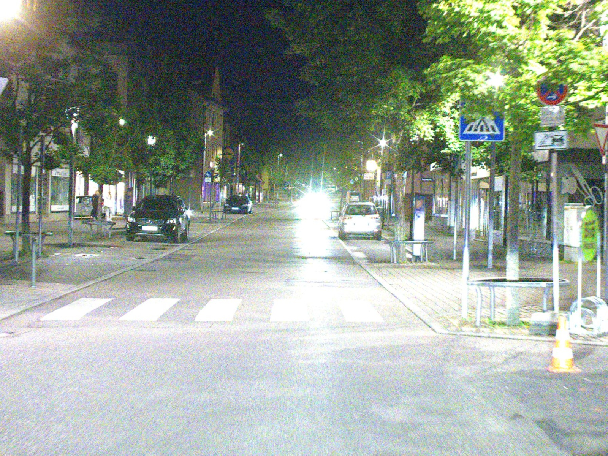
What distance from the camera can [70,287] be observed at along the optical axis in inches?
930

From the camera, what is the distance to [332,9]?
32305 millimetres

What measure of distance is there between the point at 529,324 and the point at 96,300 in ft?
25.5

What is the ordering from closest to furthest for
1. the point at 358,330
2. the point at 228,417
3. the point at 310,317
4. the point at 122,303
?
the point at 228,417 < the point at 358,330 < the point at 310,317 < the point at 122,303

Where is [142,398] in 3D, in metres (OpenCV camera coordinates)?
(-1.29, 1.36, 10.45)

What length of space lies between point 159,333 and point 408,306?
5.67m

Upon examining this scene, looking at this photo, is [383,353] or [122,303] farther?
[122,303]

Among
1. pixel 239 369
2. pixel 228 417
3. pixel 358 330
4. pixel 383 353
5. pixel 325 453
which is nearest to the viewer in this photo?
pixel 325 453

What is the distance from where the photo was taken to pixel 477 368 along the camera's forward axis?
12485 mm

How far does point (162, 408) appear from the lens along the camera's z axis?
9.97 m

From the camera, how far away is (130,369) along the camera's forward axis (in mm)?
12379

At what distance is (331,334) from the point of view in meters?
15.6

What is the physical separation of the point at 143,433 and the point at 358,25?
23772 millimetres

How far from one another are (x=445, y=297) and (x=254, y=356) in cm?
894

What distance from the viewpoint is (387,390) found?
1095cm

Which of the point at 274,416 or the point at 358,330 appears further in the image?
the point at 358,330

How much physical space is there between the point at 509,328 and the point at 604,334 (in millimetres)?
1426

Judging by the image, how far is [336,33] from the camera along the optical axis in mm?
32554

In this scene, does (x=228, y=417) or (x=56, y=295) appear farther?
(x=56, y=295)

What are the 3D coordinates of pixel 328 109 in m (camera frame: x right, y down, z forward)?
(0.66, -3.18, 35.23)

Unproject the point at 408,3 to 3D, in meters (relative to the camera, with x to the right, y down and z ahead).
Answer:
(2.57, -5.48, 32.08)

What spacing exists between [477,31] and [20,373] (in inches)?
275

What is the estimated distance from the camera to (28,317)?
17.9 m
